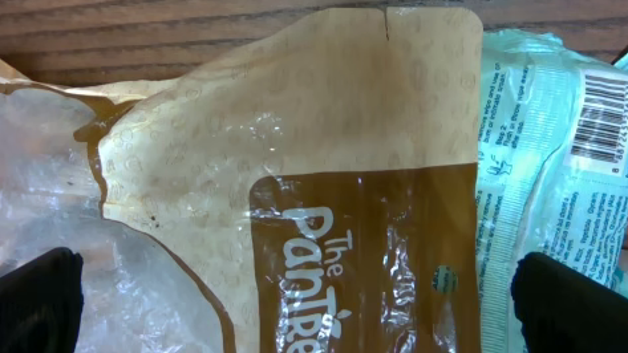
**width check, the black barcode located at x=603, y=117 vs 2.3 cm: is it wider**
No

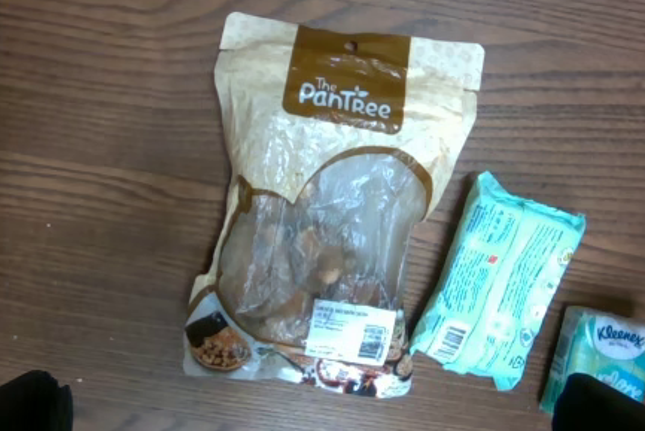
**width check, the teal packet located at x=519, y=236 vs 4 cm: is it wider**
Yes

